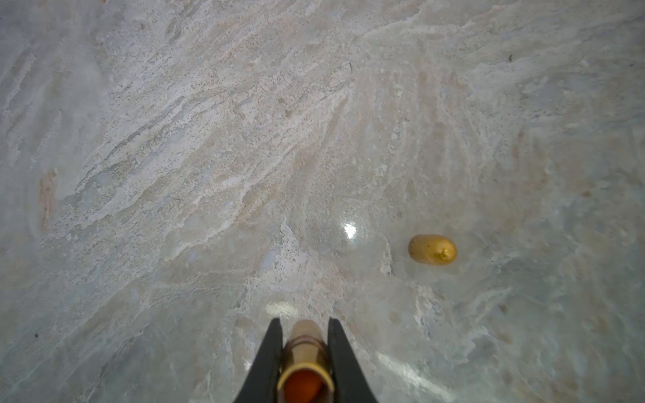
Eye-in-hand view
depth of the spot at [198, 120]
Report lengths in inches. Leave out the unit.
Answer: 8.2
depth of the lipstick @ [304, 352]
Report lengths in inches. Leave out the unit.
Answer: 2.9
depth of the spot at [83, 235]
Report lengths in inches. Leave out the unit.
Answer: 8.1
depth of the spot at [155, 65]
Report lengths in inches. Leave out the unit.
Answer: 8.8
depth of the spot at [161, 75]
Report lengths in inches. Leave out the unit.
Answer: 8.7
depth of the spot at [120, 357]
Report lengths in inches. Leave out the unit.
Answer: 7.3
